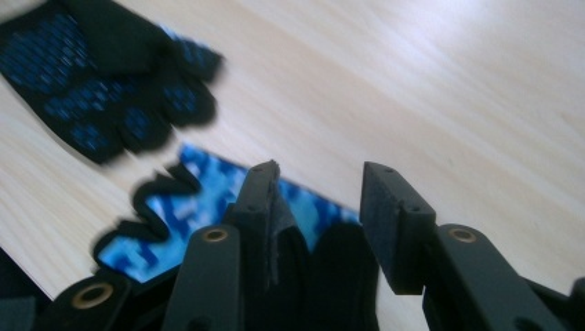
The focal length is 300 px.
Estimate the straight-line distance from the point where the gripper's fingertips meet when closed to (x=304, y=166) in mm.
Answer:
51

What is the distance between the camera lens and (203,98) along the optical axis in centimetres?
17.3

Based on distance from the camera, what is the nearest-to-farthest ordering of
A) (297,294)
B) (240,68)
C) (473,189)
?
(297,294), (473,189), (240,68)

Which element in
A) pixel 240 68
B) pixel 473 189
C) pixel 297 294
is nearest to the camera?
pixel 297 294

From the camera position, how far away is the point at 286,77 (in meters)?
0.186

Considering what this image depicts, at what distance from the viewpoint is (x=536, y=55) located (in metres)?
0.210

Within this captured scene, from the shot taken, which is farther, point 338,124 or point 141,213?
point 338,124

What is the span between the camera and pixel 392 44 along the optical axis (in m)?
0.204

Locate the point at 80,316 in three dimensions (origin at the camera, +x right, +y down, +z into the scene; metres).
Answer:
(-0.036, 0.025, 0.050)

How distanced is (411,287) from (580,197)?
0.163 meters

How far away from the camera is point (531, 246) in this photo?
0.154m

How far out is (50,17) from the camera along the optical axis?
0.175m

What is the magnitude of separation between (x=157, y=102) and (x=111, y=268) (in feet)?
0.284

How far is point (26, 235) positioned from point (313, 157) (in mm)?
143

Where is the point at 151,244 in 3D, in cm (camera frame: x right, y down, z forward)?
(-6.5, 3.7, 13.8)

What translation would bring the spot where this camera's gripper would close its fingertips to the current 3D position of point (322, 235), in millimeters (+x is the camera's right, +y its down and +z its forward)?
(6, 27, 34)

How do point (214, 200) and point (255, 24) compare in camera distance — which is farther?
point (255, 24)

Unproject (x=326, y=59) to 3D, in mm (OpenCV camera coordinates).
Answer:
(22, -68, 194)

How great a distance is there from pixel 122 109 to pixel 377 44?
163 millimetres

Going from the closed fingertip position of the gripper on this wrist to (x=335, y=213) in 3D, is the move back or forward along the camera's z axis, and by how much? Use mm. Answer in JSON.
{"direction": "forward", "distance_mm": 39}

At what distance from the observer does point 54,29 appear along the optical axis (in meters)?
0.172

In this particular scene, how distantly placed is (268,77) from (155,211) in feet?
0.331

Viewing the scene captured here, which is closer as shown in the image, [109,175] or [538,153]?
[109,175]

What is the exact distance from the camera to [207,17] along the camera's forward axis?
0.662 feet

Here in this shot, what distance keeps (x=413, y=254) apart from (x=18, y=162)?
0.189 meters

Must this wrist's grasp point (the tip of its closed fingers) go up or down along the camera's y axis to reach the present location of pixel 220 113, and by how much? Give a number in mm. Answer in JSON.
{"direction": "up", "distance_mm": 36}

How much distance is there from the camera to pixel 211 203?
14.7cm
